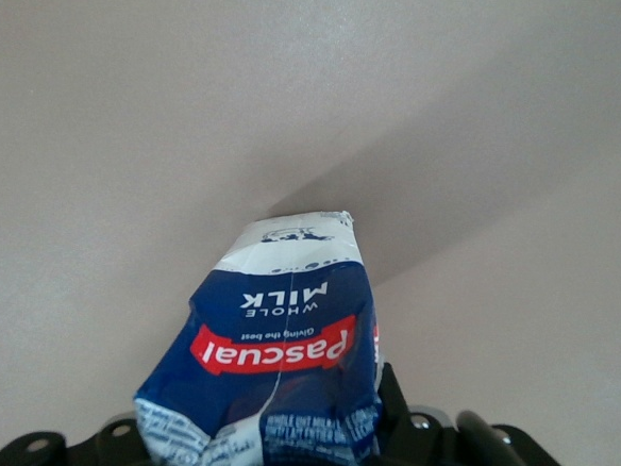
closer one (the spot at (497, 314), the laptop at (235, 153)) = not visible
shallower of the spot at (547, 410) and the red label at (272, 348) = the red label at (272, 348)
